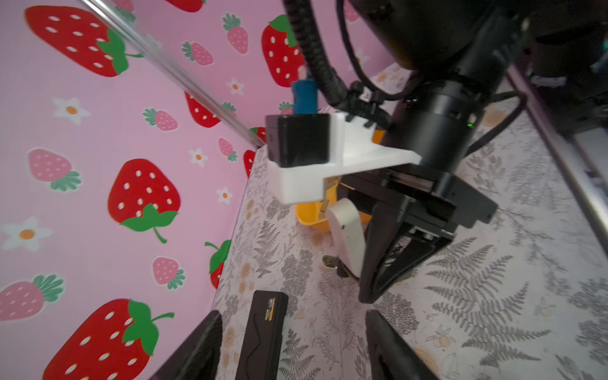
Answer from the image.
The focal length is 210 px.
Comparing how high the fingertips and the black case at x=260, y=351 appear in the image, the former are higher.
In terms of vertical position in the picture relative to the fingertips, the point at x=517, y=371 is further down.
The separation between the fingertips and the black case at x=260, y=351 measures 382 millimetres.
